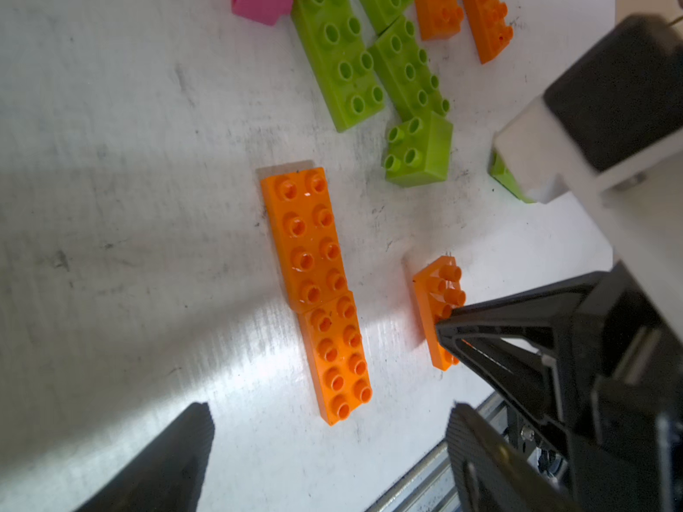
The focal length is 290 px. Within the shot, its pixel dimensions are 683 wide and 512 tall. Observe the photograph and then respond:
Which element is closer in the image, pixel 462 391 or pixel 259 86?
pixel 259 86

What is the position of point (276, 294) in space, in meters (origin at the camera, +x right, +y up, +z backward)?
(-0.032, -0.018, -0.143)

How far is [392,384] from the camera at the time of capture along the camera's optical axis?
196 mm

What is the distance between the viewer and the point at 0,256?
0.088 meters

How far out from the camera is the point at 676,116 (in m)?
0.083

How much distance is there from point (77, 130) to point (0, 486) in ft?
0.374

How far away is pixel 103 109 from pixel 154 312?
0.238ft

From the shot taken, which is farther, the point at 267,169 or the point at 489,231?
the point at 489,231

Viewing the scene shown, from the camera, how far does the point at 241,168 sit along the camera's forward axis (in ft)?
0.426

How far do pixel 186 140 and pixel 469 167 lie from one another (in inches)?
7.92

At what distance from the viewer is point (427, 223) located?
20.7 cm

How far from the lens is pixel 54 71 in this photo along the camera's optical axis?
9.3cm

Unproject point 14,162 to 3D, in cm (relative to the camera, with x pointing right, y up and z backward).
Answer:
(-10.5, 2.8, -8.8)

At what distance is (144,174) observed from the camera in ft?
0.356

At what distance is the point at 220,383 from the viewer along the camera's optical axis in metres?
0.131

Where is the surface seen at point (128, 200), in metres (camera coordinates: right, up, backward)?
(-0.080, 0.020, -0.106)

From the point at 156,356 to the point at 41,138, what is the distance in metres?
0.082

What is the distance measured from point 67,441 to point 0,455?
17mm

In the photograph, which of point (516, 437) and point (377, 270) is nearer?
point (377, 270)

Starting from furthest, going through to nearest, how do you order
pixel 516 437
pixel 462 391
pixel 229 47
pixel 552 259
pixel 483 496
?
pixel 552 259 > pixel 516 437 > pixel 462 391 > pixel 229 47 > pixel 483 496

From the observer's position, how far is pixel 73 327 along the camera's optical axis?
0.099 metres

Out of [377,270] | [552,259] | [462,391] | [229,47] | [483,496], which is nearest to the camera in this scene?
[483,496]

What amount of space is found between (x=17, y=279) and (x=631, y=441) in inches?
7.71
